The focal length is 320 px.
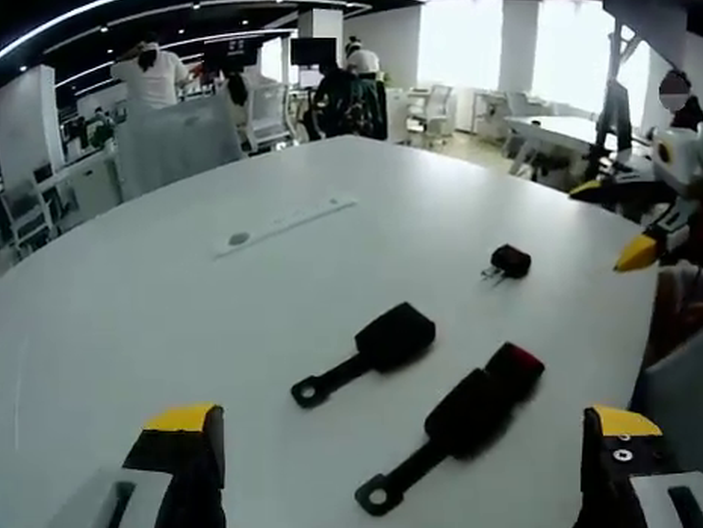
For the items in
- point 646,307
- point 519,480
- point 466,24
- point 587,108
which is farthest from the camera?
point 466,24

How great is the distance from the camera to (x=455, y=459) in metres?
0.21

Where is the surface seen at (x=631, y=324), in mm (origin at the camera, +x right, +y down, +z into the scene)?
(358, 86, 291)

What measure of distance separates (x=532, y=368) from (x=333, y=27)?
6802 millimetres

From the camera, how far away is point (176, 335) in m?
0.35

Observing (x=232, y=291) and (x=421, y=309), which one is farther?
(x=232, y=291)

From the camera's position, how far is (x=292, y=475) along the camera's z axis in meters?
0.22

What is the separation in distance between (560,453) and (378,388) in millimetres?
180

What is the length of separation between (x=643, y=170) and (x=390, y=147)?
0.79m

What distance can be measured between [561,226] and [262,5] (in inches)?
263.33

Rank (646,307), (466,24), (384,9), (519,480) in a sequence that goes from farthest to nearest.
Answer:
1. (384,9)
2. (466,24)
3. (646,307)
4. (519,480)

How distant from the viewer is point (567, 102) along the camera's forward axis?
10.193 ft

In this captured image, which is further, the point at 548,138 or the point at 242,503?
the point at 548,138

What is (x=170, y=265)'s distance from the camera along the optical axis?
1.563 ft

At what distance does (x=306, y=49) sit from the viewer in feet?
9.80

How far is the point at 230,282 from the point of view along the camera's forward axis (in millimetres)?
433

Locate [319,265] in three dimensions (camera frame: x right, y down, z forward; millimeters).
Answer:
(-45, 2, 452)

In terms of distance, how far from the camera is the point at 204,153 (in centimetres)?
101.2

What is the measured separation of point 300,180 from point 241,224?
22.8 centimetres

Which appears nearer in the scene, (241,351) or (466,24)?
(241,351)

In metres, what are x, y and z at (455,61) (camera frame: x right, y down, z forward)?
(1.546, -3.225, 4.113)

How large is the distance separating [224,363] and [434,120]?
406.7cm

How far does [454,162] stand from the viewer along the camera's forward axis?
0.83m
